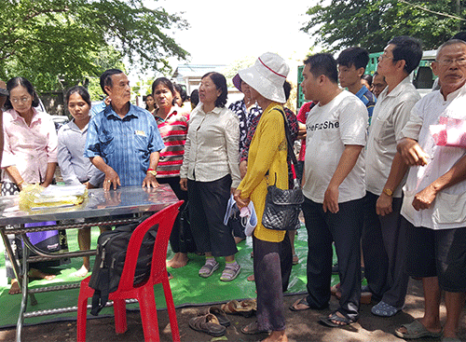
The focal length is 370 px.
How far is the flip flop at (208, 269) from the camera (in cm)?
379.1
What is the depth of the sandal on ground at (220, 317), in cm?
286.9
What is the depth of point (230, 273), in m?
3.664
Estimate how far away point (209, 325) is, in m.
2.709
